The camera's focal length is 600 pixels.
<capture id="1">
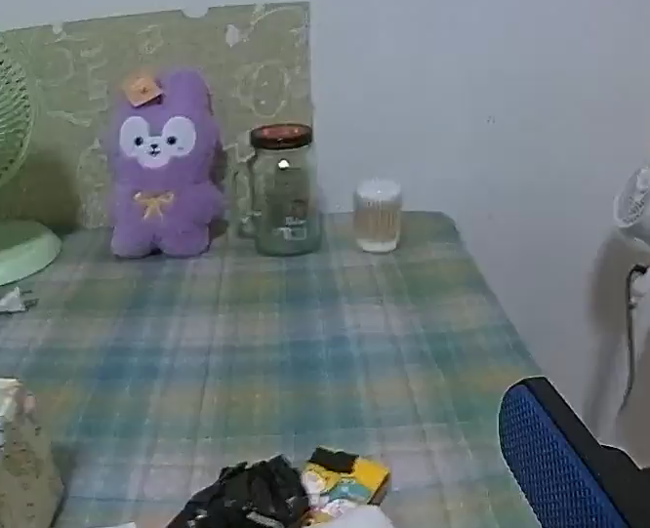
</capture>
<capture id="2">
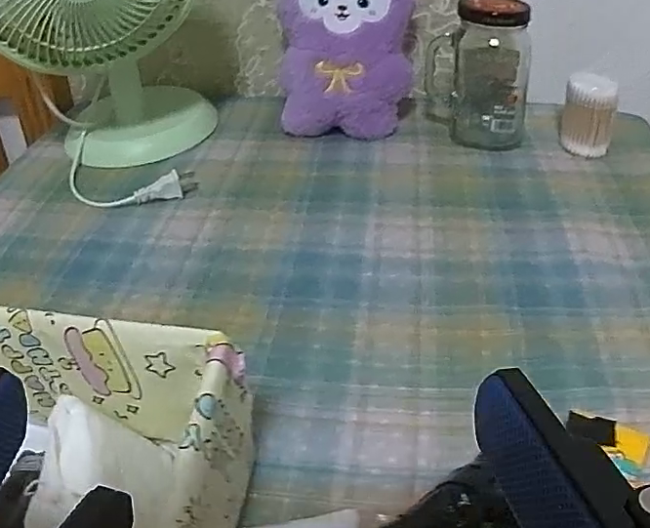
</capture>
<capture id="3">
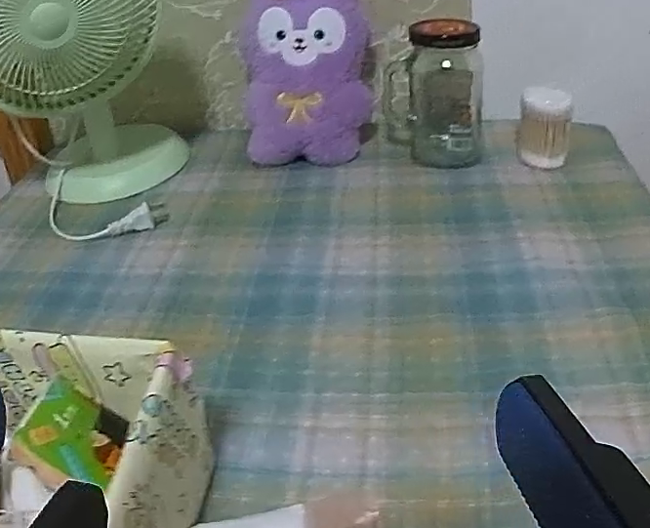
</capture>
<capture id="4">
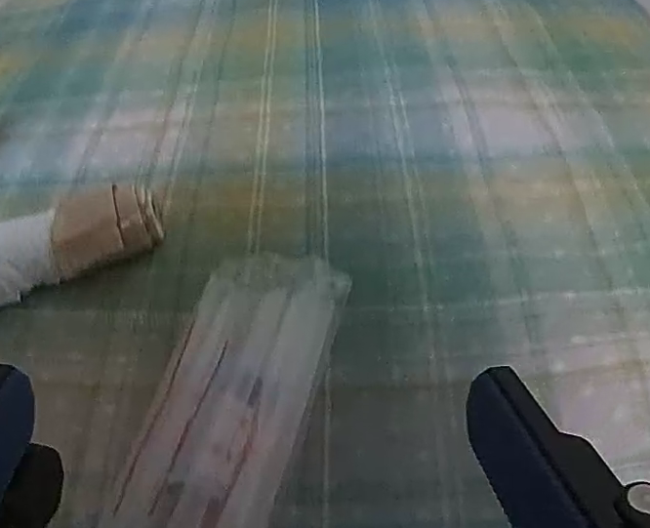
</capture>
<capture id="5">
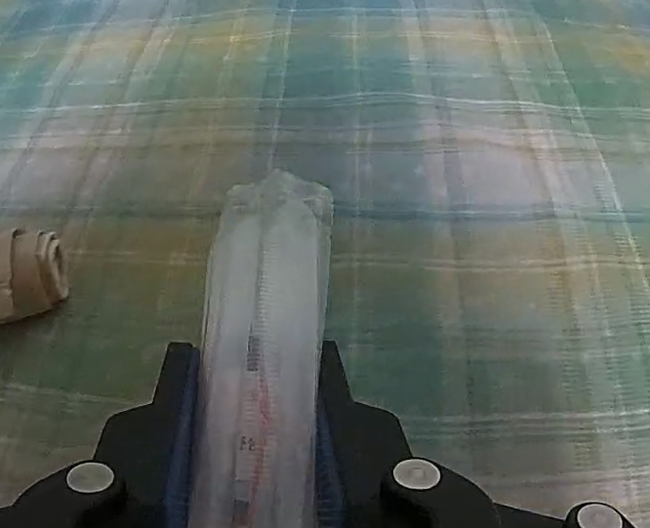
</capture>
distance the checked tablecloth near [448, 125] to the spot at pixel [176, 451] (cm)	16.8
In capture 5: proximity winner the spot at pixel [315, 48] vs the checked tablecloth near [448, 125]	checked tablecloth near [448, 125]
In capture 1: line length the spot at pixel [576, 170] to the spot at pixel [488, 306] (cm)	34.3
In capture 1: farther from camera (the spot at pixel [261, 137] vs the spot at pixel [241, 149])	spot at pixel [241, 149]
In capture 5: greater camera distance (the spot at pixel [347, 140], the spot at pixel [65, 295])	spot at pixel [347, 140]
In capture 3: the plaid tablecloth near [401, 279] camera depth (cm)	46.6
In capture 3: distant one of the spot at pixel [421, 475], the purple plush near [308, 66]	purple plush near [308, 66]
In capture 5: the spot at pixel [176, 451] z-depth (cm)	8.6
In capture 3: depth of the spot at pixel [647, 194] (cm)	53.5
